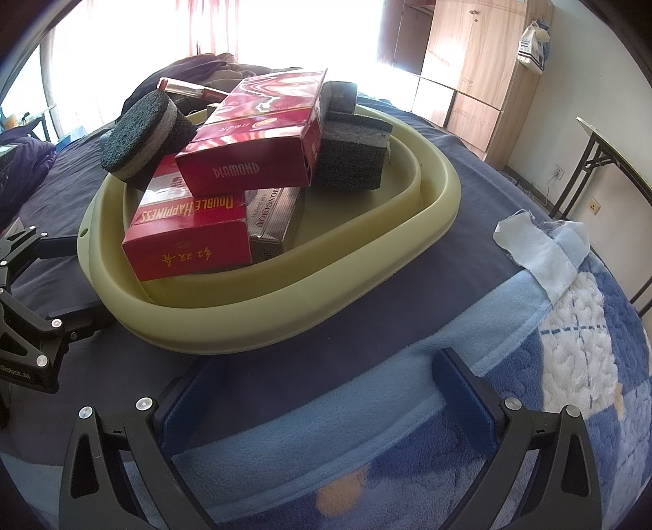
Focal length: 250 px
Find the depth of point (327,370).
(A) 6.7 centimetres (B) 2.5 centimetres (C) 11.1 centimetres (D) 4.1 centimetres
C
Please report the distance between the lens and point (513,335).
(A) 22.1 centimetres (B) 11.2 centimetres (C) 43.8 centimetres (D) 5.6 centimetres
B
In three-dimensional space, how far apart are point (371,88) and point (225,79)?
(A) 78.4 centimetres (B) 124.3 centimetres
B
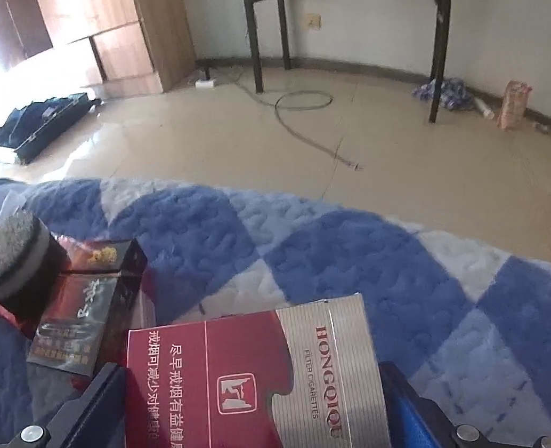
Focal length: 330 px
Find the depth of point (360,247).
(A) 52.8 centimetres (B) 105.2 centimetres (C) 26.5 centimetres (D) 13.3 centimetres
C
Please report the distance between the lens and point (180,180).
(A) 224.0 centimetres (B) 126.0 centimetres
B
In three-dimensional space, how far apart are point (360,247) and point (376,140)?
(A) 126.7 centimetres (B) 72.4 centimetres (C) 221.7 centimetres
A
